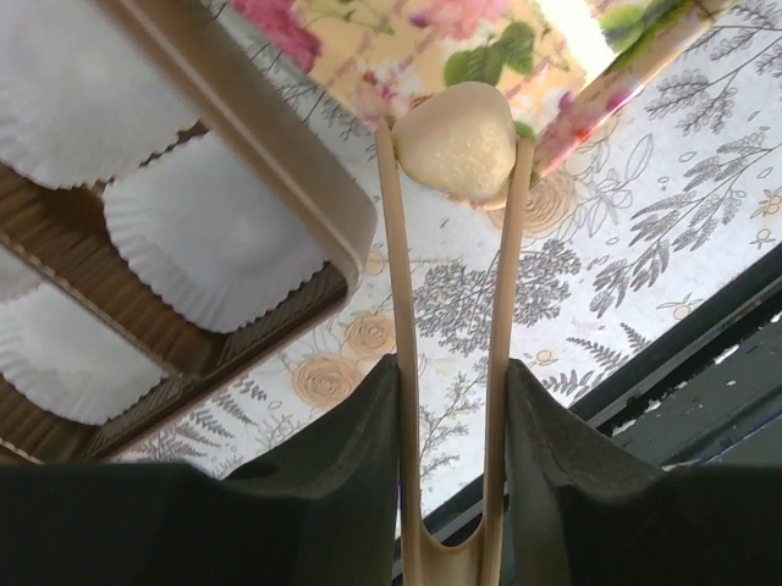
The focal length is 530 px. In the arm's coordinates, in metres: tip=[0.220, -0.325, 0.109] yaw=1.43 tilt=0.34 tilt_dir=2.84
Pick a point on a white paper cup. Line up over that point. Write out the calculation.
White paper cup: pixel (64, 100)
Where the gripper would land: (446, 224)
Gap right in the picture ≈ -0.147 m
Gap up in the picture ≈ 0.055 m
Picture right, in the arm's axes = (cos(yaw), sin(yaw)) = (cos(1.43), sin(1.43)) = (0.140, 0.990)
Picture up, in the arm's axes = (-sin(yaw), cos(yaw)) = (-0.990, 0.140)
Move = gap right · picture right + gap up · picture up = -0.147 · (0.140, 0.990) + 0.055 · (-0.990, 0.140) = (-0.075, -0.138) m
New position = tip + move = (0.220, -0.325) + (-0.075, -0.138) = (0.145, -0.463) m
Distance to move = √((-0.075)² + (-0.138)²) = 0.157 m
Lined up already (within 0.02 m)? 0.157 ≥ 0.02, so no
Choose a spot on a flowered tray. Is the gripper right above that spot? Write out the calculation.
Flowered tray: pixel (567, 54)
Where the gripper would land: (446, 224)
Gap right in the picture ≈ 0.046 m
Gap up in the picture ≈ 0.071 m
Picture right, in the arm's axes = (cos(yaw), sin(yaw)) = (cos(1.43), sin(1.43)) = (0.140, 0.990)
Picture up, in the arm's axes = (-sin(yaw), cos(yaw)) = (-0.990, 0.140)
Move = gap right · picture right + gap up · picture up = 0.046 · (0.140, 0.990) + 0.071 · (-0.990, 0.140) = (-0.064, 0.055) m
New position = tip + move = (0.220, -0.325) + (-0.064, 0.055) = (0.156, -0.270) m
Distance to move = √((-0.064)² + 0.055²) = 0.084 m
Lined up (within 0.02 m)? 0.084 ≥ 0.02, so no
